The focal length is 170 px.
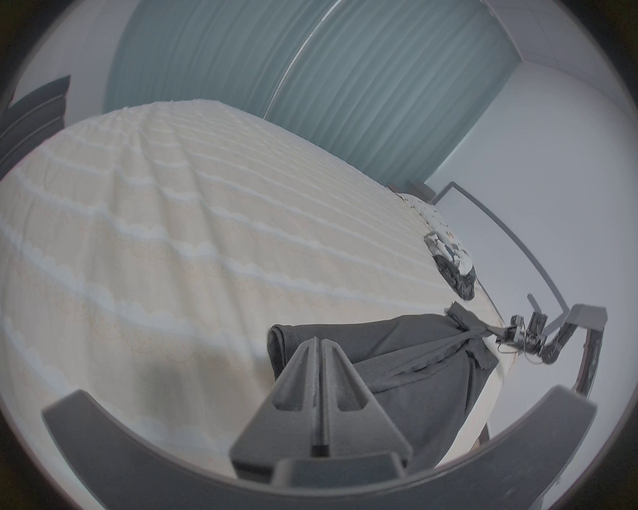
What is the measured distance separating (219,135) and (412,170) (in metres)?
1.814

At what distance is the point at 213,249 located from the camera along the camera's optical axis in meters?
0.160

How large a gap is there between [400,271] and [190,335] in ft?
1.271

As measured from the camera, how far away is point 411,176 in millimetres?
1612

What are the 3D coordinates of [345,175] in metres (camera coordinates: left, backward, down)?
(-0.123, -0.749, -0.368)

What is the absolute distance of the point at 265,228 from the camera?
0.229 metres

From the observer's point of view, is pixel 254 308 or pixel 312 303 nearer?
pixel 254 308

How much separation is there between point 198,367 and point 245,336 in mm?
44

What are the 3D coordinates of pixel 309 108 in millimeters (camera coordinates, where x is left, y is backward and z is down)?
(71, -1072, -1123)

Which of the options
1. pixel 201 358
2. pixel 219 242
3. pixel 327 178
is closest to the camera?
pixel 201 358

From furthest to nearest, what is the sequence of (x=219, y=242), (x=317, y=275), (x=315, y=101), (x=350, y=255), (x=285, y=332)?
1. (x=315, y=101)
2. (x=350, y=255)
3. (x=317, y=275)
4. (x=219, y=242)
5. (x=285, y=332)

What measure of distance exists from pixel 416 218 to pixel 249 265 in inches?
45.83

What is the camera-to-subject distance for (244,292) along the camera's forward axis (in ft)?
0.504

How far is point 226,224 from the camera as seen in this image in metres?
0.194

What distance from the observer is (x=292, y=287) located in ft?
0.621

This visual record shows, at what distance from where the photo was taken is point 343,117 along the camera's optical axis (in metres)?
1.142

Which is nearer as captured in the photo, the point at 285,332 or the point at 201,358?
the point at 201,358

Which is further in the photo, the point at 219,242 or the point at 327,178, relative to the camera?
the point at 327,178

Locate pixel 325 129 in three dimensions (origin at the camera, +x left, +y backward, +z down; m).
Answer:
(-0.059, -1.214, -1.018)

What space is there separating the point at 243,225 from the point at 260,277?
0.256 feet

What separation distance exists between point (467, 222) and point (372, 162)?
1046 millimetres

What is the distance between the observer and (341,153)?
54.55 inches

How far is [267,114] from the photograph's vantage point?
1063mm
